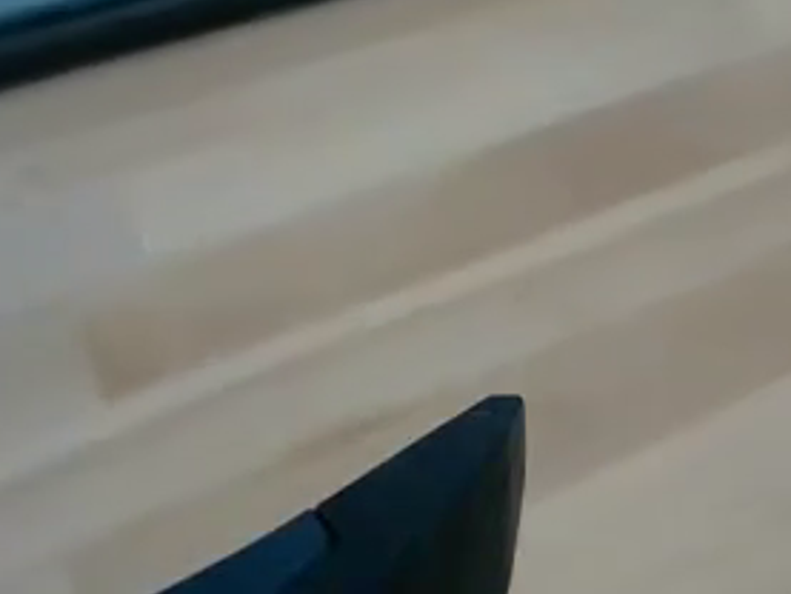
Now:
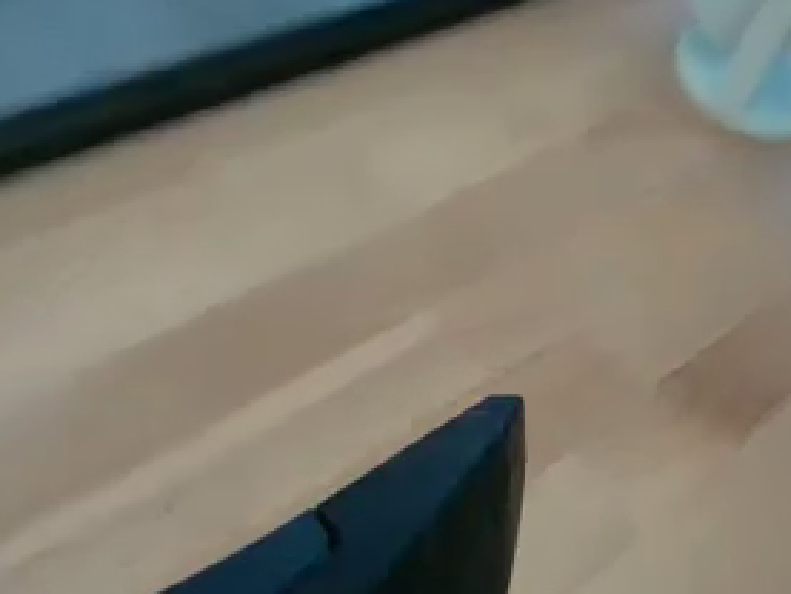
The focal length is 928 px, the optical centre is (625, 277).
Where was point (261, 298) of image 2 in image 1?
[625, 111]
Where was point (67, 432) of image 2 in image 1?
[445, 209]
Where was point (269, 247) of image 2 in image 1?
[637, 63]
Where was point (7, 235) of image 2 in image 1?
[408, 28]
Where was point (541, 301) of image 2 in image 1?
out of view
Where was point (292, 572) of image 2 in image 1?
on the gripper
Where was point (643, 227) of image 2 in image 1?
out of view
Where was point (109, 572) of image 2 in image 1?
[472, 340]
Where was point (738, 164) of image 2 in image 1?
out of view
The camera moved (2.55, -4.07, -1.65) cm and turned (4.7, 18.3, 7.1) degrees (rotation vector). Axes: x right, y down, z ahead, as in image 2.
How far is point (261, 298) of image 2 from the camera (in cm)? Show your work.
Same point in image 1: (625, 111)
Lens distortion: small
With the camera's turn undone = (625, 111) rotated by (-4.7, -18.3, -7.1) degrees = (303, 202)
Parallax in y = 202 - 298 = -96 px
Pixels from centre = 202 - 277 = -75 px
Depth = (focal length × move down - pixels from centre × move ahead) / parallax = (928 × (-4.07) - (-75) × (-1.65)) / (-96) = (-3776.96 - 123.75) / (-96) = -3900.71 / (-96) = 40.6 cm
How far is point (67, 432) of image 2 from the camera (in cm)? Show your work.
Same point in image 1: (445, 209)
Lens distortion: small
With the camera's turn undone = (445, 209) rotated by (-4.7, -18.3, -7.1) degrees = (103, 328)
Parallax in y = 328 - 432 = -104 px
Pixels from centre = 328 - 277 = 51 px
Depth = (focal length × move down - pixels from centre × move ahead) / parallax = (928 × (-4.07) - 51 × (-1.65)) / (-104) = (-3776.96 - (-84.15)) / (-104) = -3692.81 / (-104) = 35.5 cm
